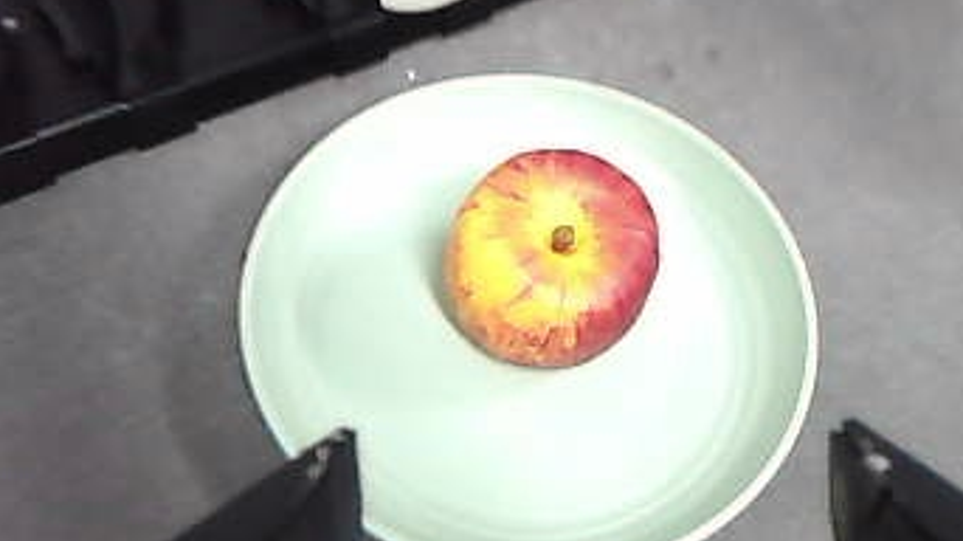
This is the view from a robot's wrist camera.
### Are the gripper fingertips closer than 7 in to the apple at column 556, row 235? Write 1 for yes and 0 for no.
0

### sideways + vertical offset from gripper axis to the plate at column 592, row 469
Left by 0.1 in, then down by 6.3 in.

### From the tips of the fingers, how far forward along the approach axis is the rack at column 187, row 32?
13.2 in.

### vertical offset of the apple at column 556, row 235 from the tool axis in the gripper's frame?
Down by 3.0 in.

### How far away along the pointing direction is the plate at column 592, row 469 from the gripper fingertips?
10.1 in.

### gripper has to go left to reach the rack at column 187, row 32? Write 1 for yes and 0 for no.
1

